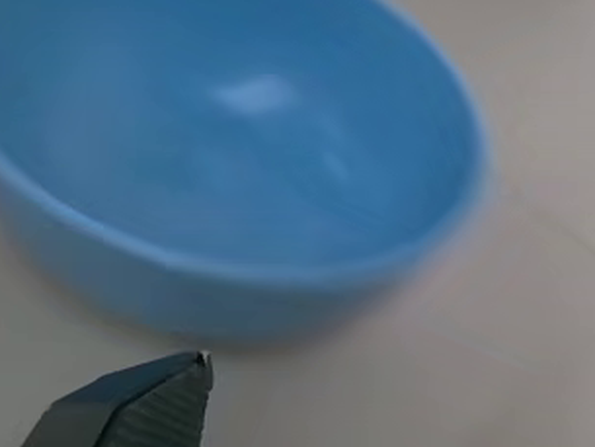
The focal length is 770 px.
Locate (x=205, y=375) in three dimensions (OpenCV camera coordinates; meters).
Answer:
(-0.012, 0.020, 0.102)

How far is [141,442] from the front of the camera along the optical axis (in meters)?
0.08

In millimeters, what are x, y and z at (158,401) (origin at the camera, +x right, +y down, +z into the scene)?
(-15, 20, 86)

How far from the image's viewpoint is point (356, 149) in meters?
0.26

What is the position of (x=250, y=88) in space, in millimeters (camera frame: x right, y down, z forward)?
(-14, -43, 257)

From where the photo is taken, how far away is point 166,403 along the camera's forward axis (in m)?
0.09

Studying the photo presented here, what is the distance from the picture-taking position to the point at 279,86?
0.26m

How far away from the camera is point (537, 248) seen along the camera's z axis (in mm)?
298

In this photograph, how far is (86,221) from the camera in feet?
0.50

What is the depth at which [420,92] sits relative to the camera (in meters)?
0.25

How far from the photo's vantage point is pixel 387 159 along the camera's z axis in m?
0.25

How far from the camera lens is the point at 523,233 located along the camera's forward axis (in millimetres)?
303
